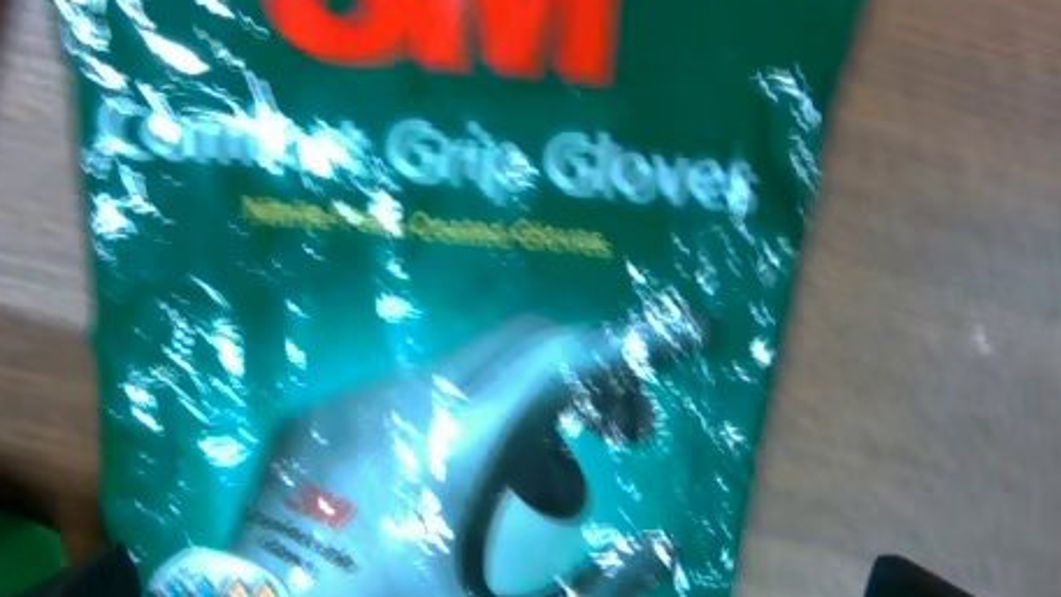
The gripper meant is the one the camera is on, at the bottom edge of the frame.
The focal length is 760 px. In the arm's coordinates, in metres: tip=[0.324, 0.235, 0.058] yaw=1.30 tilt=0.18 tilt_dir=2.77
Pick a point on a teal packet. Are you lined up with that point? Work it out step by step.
Teal packet: at (451, 110)
Going straight down, the gripper lands at: (495, 419)
Offset right in the image ≈ -0.008 m
Offset up in the image ≈ 0.059 m
Image right, in the arm's axes = (cos(yaw), sin(yaw)) = (cos(1.30), sin(1.30)) = (0.267, 0.964)
Image up, in the arm's axes = (-sin(yaw), cos(yaw)) = (-0.964, 0.267)
Move = offset right · image right + offset up · image up = -0.008 · (0.267, 0.964) + 0.059 · (-0.964, 0.267) = (-0.059, 0.008) m
New position = tip + move = (0.324, 0.235) + (-0.059, 0.008) = (0.265, 0.243) m
Length of the move = √((-0.059)² + 0.008²) = 0.060 m
Lined up (within 0.02 m)? 0.060 ≥ 0.02, so no
